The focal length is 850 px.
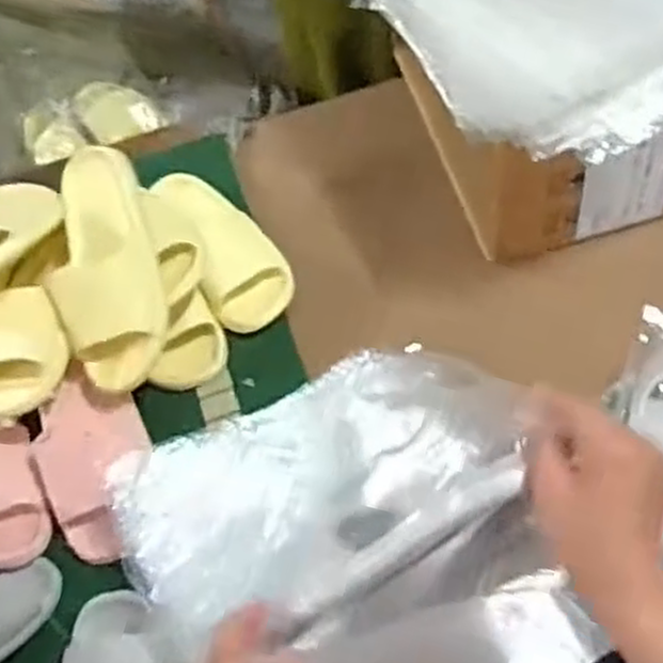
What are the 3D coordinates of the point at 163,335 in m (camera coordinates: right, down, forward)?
(-0.163, 0.006, 0.850)

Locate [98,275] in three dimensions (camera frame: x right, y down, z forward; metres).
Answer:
(-0.220, -0.051, 0.832)

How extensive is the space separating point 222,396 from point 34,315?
206mm

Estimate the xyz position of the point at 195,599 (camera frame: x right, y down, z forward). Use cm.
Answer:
(-11.8, 23.6, 74.1)

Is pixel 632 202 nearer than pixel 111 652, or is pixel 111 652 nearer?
pixel 111 652

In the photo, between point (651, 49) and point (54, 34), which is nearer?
point (651, 49)

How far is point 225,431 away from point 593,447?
472mm

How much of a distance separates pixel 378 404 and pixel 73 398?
29.5 centimetres

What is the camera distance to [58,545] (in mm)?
826

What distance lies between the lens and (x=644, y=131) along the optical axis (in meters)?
0.747

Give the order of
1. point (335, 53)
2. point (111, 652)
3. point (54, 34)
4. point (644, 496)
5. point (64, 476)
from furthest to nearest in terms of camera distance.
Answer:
point (54, 34)
point (335, 53)
point (64, 476)
point (111, 652)
point (644, 496)

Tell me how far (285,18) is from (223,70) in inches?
6.64

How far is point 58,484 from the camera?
0.825 metres

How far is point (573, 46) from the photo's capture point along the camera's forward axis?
2.489 ft

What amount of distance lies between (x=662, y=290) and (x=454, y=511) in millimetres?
733

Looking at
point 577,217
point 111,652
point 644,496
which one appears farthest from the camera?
point 577,217

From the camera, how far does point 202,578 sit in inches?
29.42

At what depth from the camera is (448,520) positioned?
0.461 meters

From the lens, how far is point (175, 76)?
1.382m

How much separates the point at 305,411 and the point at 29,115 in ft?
2.630

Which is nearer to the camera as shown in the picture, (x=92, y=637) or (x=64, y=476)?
(x=92, y=637)

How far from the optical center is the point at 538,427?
16.98 inches

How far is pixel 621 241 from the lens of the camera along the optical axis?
3.601 feet
